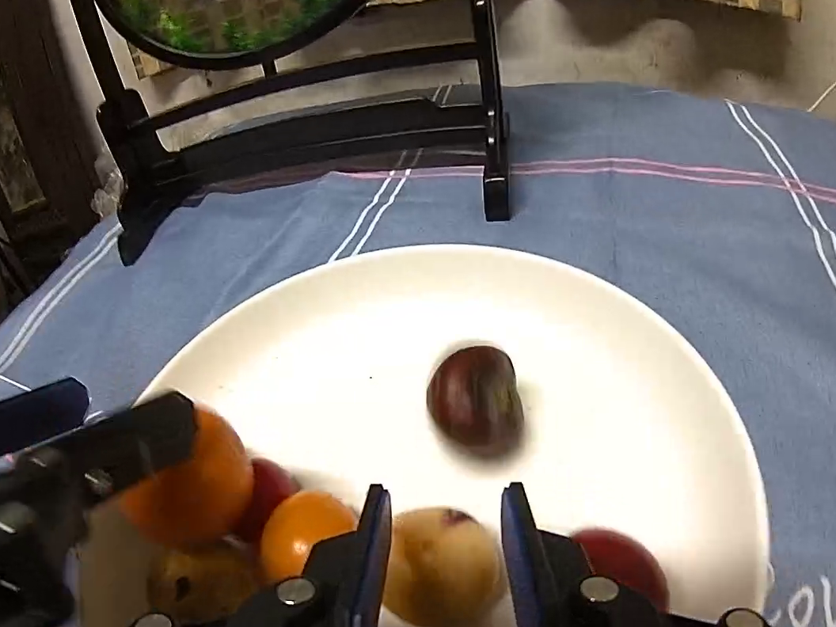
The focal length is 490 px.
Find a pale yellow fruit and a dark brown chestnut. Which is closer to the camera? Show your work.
Pale yellow fruit: at (444, 568), depth ~ 13.2 cm
Dark brown chestnut: at (476, 398), depth ~ 16.5 cm
Depths: 13.2 < 16.5
Closer to the camera: pale yellow fruit
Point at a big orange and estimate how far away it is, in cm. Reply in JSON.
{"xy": [187, 485], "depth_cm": 13.1}
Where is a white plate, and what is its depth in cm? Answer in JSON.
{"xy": [313, 366], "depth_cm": 22.4}
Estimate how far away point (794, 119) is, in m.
0.342
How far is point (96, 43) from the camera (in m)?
0.274
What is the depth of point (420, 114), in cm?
32.9
